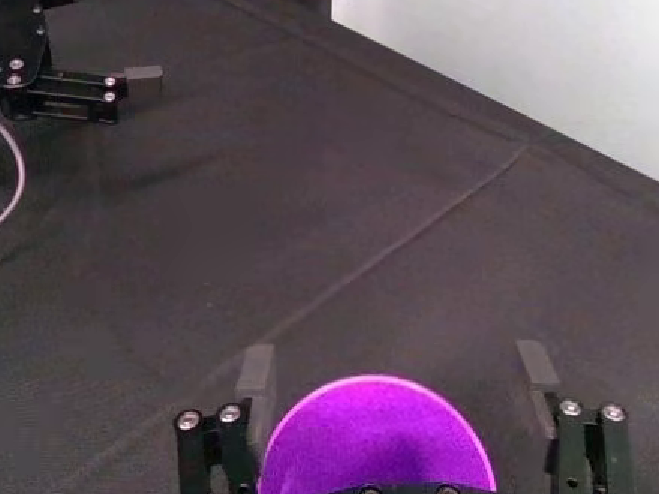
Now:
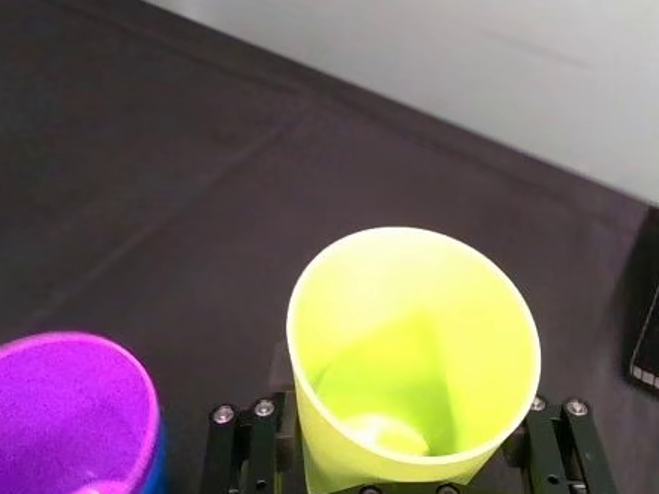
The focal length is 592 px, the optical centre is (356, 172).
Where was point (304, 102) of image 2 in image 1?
[519, 150]
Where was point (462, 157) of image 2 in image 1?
out of view
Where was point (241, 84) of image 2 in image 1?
[455, 124]
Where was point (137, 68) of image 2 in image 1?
[354, 97]
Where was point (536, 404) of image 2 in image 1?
on the gripper
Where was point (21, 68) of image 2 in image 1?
[252, 86]
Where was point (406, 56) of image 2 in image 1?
[593, 107]
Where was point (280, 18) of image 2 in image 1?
[461, 56]
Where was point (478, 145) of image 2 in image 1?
out of view
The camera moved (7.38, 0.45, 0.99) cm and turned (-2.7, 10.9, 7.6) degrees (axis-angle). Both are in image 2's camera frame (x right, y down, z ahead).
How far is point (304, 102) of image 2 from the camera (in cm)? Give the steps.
Match in image 1: (519, 150)
Lens distortion: small
Corrected for the turn = (519, 150) rotated by (2.7, -10.9, -7.6) degrees = (397, 110)
Parallax in x = 397 − 304 = 93 px
Pixels from centre = 397 − 356 = 41 px
Depth = (focal length × move right − pixels from centre × move ahead) / parallax = (592 × 7.38 − 41 × 0.99) / 93 = (4368.96 − 40.59) / 93 = 4328.37 / 93 = 46.5 cm
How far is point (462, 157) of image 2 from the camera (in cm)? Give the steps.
Match in image 1: out of view, so can't triangulate
Depth by eye ≈ 41.9 cm
